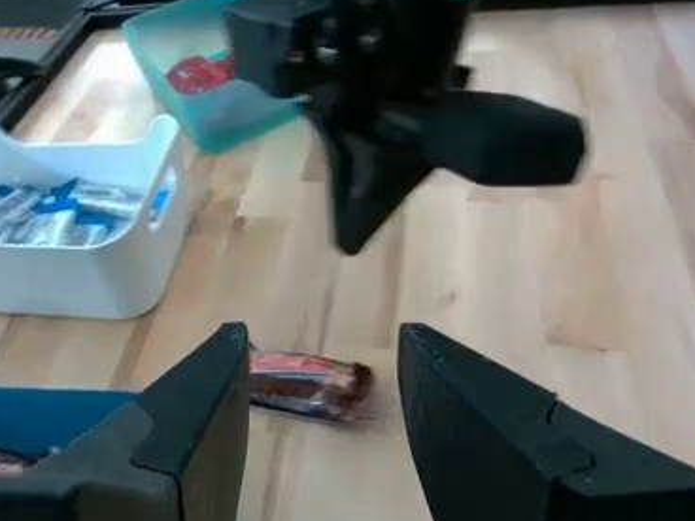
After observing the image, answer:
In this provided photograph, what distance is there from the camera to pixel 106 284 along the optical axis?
0.376 m

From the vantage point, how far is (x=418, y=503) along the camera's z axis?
322 mm

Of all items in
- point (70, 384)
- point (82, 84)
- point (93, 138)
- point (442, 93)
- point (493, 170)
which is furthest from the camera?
point (82, 84)

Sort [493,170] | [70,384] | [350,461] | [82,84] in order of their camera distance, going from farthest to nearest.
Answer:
[82,84] → [70,384] → [350,461] → [493,170]

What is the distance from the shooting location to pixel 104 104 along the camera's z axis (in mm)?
603

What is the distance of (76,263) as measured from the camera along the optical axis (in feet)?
1.174

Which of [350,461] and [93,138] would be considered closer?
[350,461]

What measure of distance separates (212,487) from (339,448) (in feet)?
0.926

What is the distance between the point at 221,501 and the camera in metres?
0.079

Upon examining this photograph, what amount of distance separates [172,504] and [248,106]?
1.630ft

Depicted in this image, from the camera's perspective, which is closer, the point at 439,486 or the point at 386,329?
the point at 439,486

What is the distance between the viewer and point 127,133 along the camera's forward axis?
56.5 centimetres

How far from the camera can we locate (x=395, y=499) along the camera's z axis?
32.4cm

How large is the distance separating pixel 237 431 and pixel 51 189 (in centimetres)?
46.0

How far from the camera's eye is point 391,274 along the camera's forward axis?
0.425 meters

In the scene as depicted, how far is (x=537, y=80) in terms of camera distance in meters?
0.567

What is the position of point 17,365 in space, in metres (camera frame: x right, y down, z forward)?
(-0.223, 0.071, 0.391)

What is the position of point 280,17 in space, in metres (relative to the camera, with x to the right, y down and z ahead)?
(-0.026, -0.092, 0.228)

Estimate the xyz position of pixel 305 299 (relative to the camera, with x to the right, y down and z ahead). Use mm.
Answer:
(-30, 26, 415)

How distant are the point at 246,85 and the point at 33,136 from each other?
239mm

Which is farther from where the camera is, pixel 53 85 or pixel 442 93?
pixel 53 85

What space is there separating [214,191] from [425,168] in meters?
0.243

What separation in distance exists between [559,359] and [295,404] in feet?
0.510
